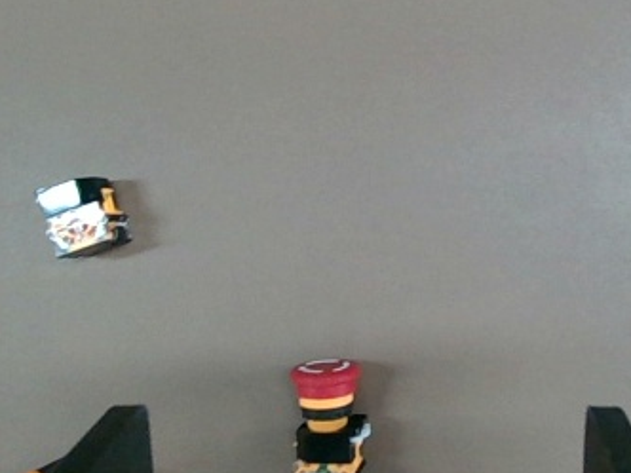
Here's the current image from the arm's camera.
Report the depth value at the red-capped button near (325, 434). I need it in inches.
16.0in.
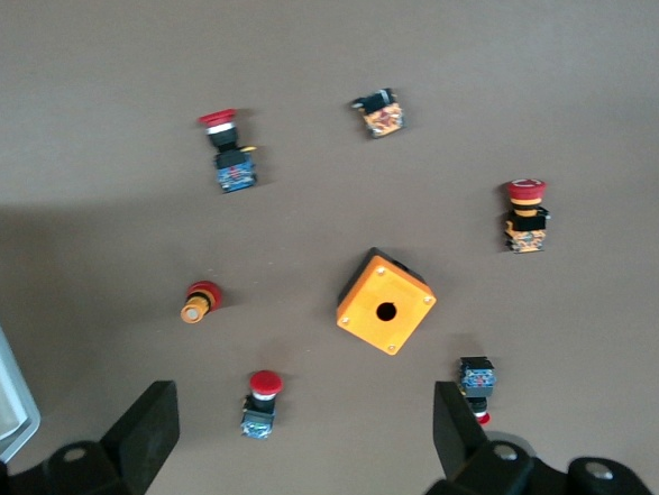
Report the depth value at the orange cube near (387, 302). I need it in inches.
17.7in.
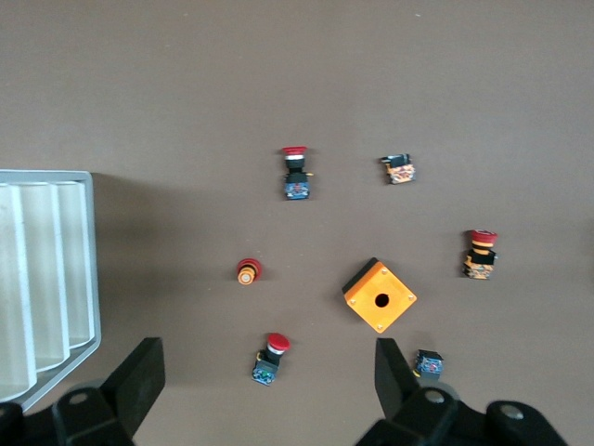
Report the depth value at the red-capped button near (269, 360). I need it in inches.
22.8in.
